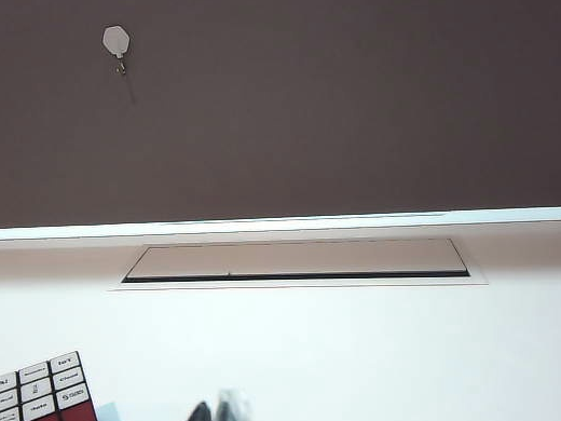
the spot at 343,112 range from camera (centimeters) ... 57.2
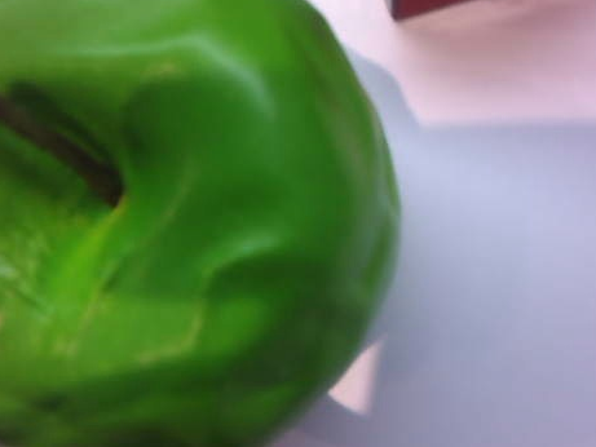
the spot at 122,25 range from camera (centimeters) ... 6.1
